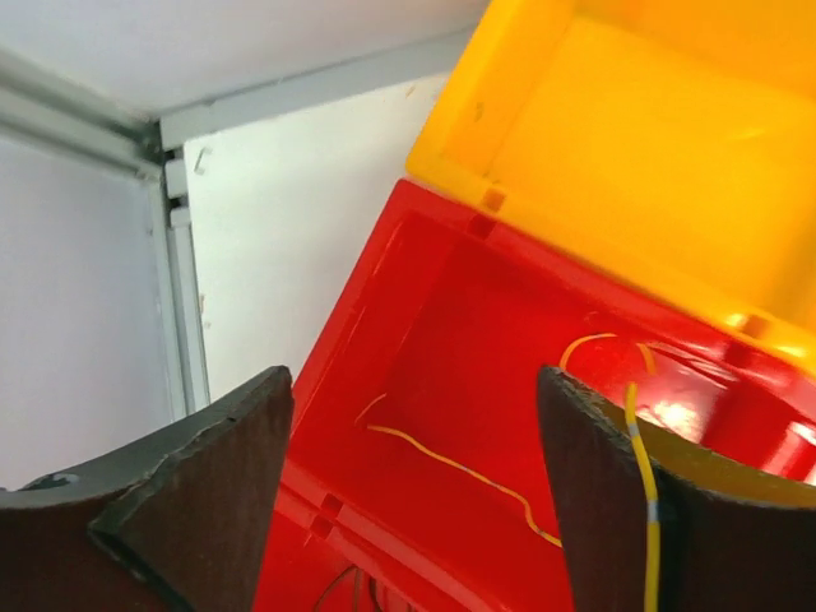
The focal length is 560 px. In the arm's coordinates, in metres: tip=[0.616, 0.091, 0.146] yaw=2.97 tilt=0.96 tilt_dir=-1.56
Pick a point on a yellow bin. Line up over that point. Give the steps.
Yellow bin: pixel (710, 139)
Going straight down, the gripper lands at: (486, 364)
Offset right in the image ~ 0.100 m
Offset up in the image ~ 0.100 m
Image right, in the arm's axes = (cos(yaw), sin(yaw)) = (cos(2.97), sin(2.97)) = (-0.985, 0.171)
Image up, in the arm's axes = (-sin(yaw), cos(yaw)) = (-0.171, -0.985)
Move = offset right * image right + offset up * image up = 0.100 * (-0.985, 0.171) + 0.100 * (-0.171, -0.985) = (-0.116, -0.081) m
Target = tip + move = (0.616, 0.091) + (-0.116, -0.081) = (0.500, 0.010) m
Distance to move = sqrt((-0.116)**2 + (-0.081)**2) = 0.141 m
Lined up to begin with (within 0.02 m)? 0.141 >= 0.02, so no
